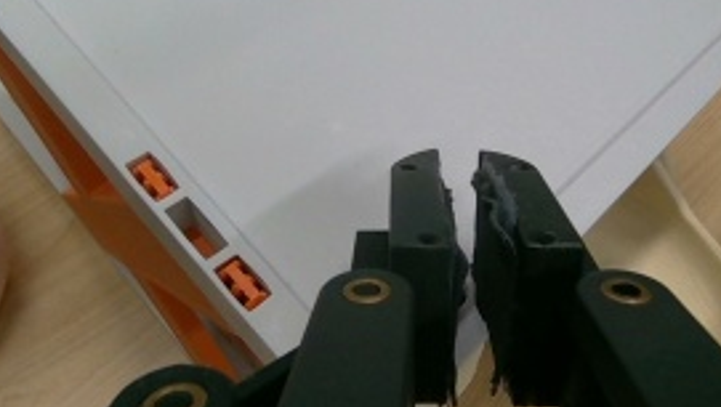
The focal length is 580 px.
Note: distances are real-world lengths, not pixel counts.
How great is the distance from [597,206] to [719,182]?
1.003 feet

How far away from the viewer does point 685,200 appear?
12.37 inches

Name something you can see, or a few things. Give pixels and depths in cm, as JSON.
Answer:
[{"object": "white shoe rack", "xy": [371, 22], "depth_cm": 12.6}]

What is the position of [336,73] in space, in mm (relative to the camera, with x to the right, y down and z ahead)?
(-5, -26, 115)

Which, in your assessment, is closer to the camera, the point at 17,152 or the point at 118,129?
the point at 118,129

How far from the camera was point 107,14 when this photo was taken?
0.366ft

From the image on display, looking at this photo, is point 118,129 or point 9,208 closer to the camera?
point 118,129

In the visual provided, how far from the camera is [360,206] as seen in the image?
0.325 feet

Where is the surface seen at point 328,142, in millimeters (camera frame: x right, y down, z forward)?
(-5, -11, 104)

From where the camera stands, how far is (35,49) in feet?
0.38

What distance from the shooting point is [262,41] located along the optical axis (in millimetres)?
116

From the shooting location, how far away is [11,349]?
254mm

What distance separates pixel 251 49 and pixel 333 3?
0.080 ft

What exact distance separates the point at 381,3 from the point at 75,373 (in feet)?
0.69

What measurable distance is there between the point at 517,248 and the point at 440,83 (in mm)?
53

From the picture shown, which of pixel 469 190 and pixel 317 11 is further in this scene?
pixel 317 11

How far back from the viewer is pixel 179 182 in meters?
0.11

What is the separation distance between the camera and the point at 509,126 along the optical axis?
11.6 centimetres
